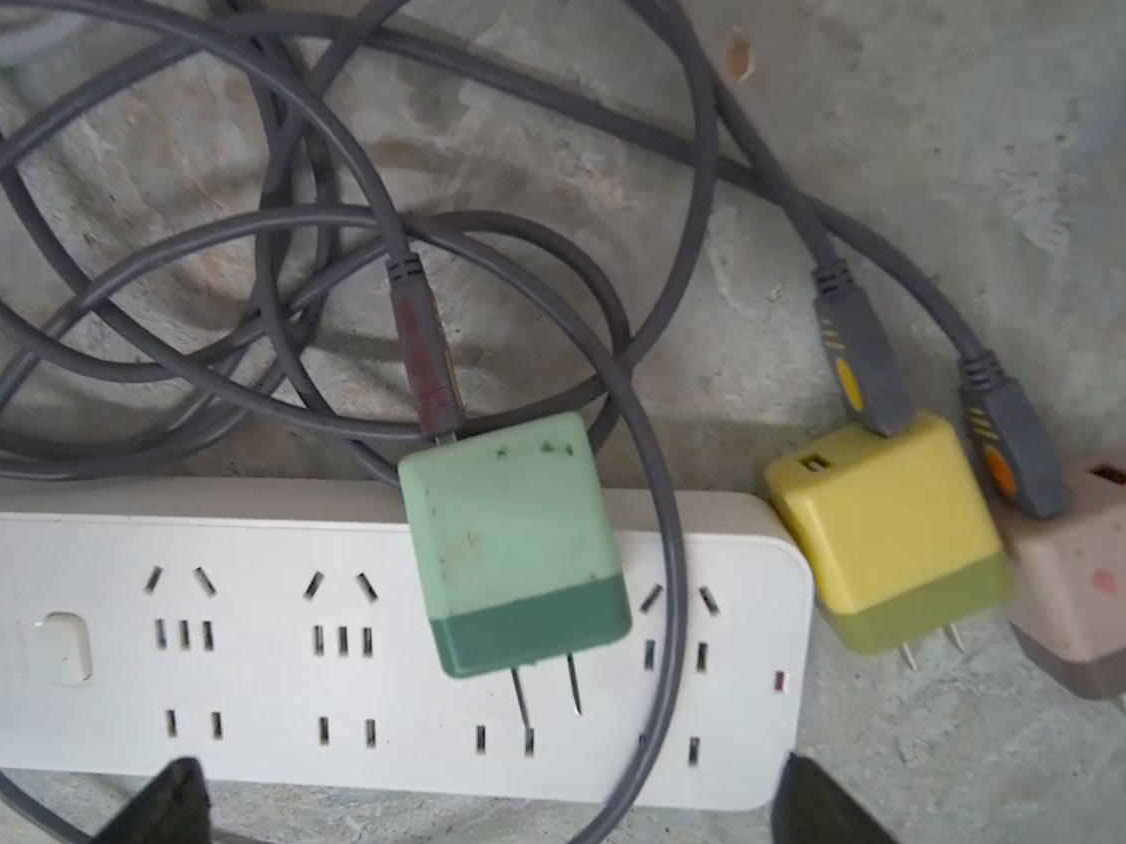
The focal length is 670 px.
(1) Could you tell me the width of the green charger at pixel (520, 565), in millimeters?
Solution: 41
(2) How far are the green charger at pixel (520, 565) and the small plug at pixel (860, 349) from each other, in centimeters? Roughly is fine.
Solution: 10
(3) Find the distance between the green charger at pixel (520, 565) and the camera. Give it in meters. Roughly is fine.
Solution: 0.14
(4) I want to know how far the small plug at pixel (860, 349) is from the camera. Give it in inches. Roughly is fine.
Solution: 6
